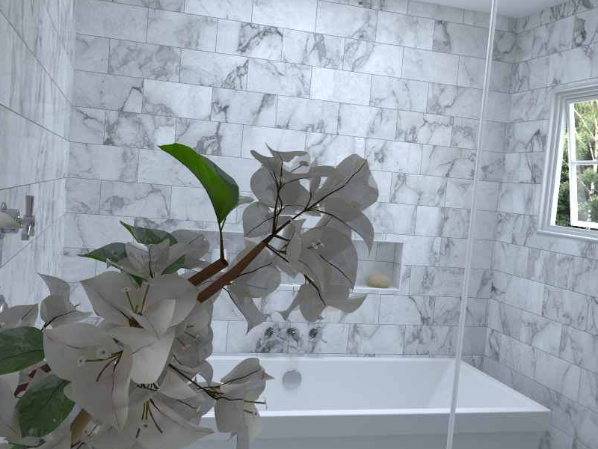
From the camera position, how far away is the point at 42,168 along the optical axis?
4598mm

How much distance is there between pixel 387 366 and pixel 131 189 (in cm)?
246

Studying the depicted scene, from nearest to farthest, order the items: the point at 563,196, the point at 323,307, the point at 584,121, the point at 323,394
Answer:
the point at 323,307 < the point at 323,394 < the point at 584,121 < the point at 563,196

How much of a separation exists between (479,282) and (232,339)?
191 cm

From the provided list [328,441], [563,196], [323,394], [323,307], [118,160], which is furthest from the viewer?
[563,196]

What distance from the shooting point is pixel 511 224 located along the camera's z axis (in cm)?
508

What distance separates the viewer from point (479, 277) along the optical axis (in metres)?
5.03

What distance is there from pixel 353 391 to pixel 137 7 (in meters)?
3.68

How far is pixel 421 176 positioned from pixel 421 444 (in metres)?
2.31

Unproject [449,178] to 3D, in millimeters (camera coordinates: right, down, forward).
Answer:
(1219, -372, 5350)

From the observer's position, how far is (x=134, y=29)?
5.71 metres

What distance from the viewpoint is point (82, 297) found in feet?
16.6

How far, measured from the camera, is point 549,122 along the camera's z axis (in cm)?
516

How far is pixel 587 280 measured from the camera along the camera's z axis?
4.33m

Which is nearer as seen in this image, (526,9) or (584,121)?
(584,121)

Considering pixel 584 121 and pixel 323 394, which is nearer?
pixel 323 394

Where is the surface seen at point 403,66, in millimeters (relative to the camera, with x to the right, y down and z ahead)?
(892, -1352, 5671)

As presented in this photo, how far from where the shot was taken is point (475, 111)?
18.2 feet

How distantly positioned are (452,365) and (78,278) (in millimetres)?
2880

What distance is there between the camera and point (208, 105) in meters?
5.60

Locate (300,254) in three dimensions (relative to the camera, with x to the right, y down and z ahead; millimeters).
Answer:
(1, 17, 376)

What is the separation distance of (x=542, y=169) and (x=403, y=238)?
46.4 inches

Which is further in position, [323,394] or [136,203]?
[136,203]
